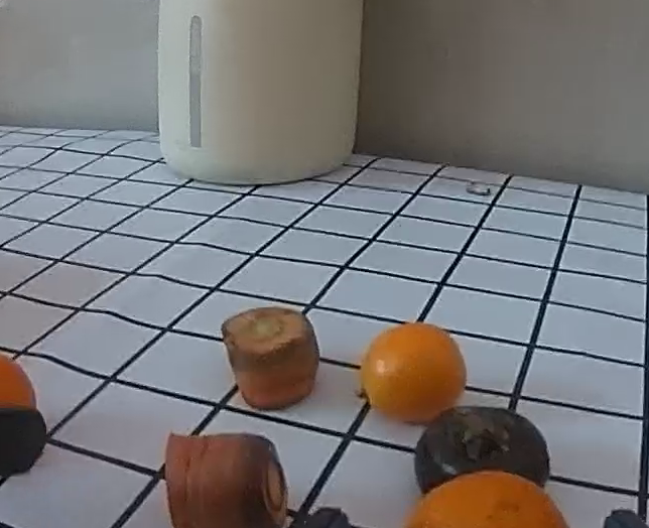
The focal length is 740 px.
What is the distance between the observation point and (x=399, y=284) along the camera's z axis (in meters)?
0.348

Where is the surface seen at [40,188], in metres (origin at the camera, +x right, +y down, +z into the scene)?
(-0.195, -0.054, 0.487)

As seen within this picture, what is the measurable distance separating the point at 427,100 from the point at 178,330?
29.9cm

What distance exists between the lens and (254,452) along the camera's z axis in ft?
0.623

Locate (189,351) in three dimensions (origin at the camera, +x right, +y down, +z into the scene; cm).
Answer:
(-5.4, 3.3, 29.4)

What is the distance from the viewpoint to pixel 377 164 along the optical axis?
0.524 metres

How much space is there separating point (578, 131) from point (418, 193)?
131mm

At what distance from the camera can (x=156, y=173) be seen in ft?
1.652

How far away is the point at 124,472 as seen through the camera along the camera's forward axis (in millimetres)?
225

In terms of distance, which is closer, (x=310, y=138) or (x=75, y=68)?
(x=310, y=138)

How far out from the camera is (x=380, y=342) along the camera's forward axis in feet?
0.807

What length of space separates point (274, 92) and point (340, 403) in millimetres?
250

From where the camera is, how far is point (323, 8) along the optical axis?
446 millimetres

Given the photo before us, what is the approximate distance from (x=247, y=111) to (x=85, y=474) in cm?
28.0

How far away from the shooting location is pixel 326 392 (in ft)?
0.872

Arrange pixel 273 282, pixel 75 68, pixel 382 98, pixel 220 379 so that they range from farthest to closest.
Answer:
pixel 75 68
pixel 382 98
pixel 273 282
pixel 220 379

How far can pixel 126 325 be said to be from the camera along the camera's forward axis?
12.29 inches

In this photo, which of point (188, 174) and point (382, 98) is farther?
point (382, 98)

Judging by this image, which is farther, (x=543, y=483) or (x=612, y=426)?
(x=612, y=426)

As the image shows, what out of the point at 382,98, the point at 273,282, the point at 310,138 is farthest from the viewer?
the point at 382,98

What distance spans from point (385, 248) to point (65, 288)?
0.532ft

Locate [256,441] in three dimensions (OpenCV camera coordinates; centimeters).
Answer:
(-1.9, 4.6, 19.4)

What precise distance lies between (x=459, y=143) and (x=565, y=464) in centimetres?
34.7
